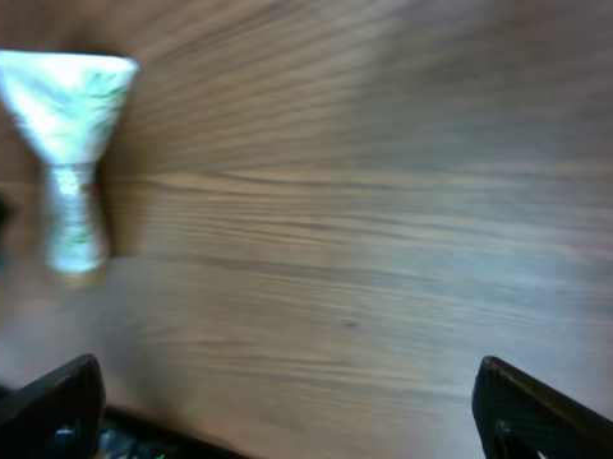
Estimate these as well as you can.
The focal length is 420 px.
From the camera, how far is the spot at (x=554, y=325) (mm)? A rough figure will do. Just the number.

238

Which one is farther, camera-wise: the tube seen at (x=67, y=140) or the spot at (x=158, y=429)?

spot at (x=158, y=429)

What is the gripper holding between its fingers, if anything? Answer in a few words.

Nothing, it's empty.

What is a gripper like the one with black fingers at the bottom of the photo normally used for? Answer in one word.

Grasping

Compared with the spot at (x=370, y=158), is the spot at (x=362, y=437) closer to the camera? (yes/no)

No.

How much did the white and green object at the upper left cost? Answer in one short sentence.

I can't tell its price from the photo.

